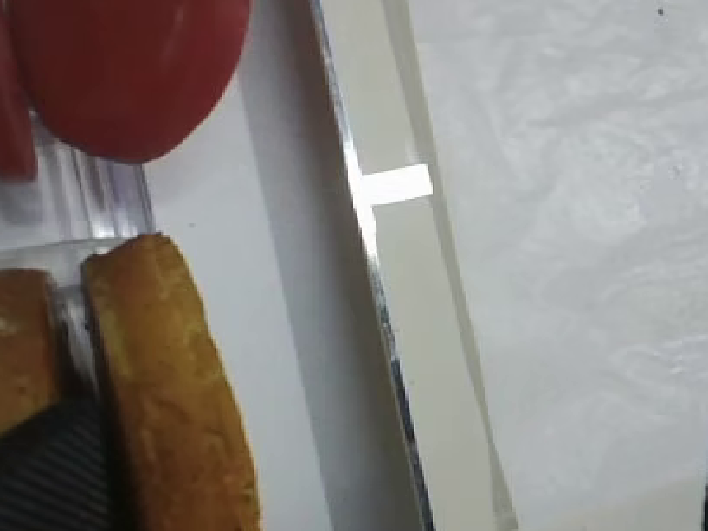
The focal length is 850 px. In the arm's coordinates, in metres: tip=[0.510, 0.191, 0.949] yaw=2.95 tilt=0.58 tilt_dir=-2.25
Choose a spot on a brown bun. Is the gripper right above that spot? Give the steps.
Brown bun: at (191, 469)
Spot straight below the gripper: (273, 420)
Offset right in the picture ≈ -0.030 m
Offset up in the picture ≈ -0.003 m
Picture right, in the arm's axes = (cos(yaw), sin(yaw)) = (cos(2.95), sin(2.95)) = (-0.982, 0.190)
Picture up, in the arm's axes = (-sin(yaw), cos(yaw)) = (-0.190, -0.982)
Move = offset right × picture right + offset up × picture up = -0.030 × (-0.982, 0.190) + (-0.003) × (-0.190, -0.982) = (0.030, -0.003) m
Target = tip + move = (0.510, 0.191) + (0.030, -0.003) = (0.540, 0.188) m
Length of the move = √(0.030² + (-0.003)²) = 0.030 m
Lined up (within 0.02 m)? 0.030 ≥ 0.02, so no
